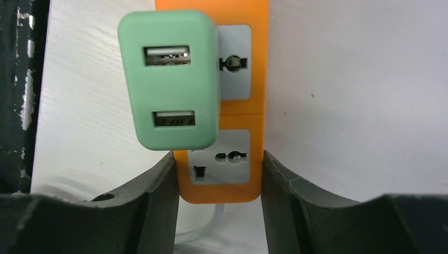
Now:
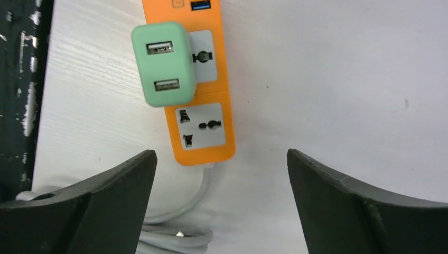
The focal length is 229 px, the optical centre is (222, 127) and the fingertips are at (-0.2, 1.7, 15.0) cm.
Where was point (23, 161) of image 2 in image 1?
[21, 156]
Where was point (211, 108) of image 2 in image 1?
[236, 136]
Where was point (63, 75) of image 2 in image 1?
[63, 63]
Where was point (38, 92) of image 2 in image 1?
[36, 82]
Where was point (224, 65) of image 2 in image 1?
[263, 78]
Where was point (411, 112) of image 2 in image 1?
out of view
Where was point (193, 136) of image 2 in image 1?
[206, 168]
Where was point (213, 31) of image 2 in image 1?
[253, 27]
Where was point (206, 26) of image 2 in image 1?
[244, 19]
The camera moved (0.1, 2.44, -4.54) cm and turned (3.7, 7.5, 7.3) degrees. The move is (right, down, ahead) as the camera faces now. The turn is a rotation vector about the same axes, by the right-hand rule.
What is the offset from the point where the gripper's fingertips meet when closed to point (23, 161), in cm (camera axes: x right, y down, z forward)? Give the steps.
Match in image 1: (21, 156)
Lens distortion: small
Corrected for the turn = (21, 156) rotated by (-3.7, -7.5, -7.3) degrees = (-36, 208)
Shift in x = -36 − 23 = -59 px
Pixels from centre = -36 − 222 = -258 px
Depth = (focal length × move right − pixels from centre × move ahead) / shift = (229 × 0.1 − (-258) × (-4.54)) / (-59) = (22.9 − 1171.32) / (-59) = -1148.42 / (-59) = 19.5 cm
Right of the camera ≈ -17.2 cm
Down from the camera ≈ 2.9 cm
Offset = (right, down, depth) − fingertips = (-17.2, 2.9, 19.5) − (-0.2, 1.7, 15.0) = (-17.0, 1.2, 4.5) cm
Would closing now pinch that exact spot? no
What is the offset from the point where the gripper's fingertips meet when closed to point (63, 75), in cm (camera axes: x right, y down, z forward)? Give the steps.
Match in image 1: (63, 63)
Lens distortion: small
Corrected for the turn = (63, 63) rotated by (-3.7, -7.5, -7.3) degrees = (10, 97)
Shift in x = 10 − 63 = -53 px
Pixels from centre = 10 − 222 = -212 px
Depth = (focal length × move right − pixels from centre × move ahead) / shift = (229 × 0.1 − (-212) × (-4.54)) / (-53) = (22.9 − 962.48) / (-53) = -939.58 / (-53) = 17.7 cm
Right of the camera = (x − centre x) × depth / focal length = (63 − 222) × 17.7 / 229 = -12.3 cm
Down from the camera = (y − centre y) × depth / focal length = (75 − 127) × 17.7 / 229 = -4.0 cm
Offset = (right, down, depth) − fingertips = (-12.3, -4.0, 17.7) − (-0.2, 1.7, 15.0) = (-12.1, -5.7, 2.7) cm
Would closing now pinch that exact spot? no
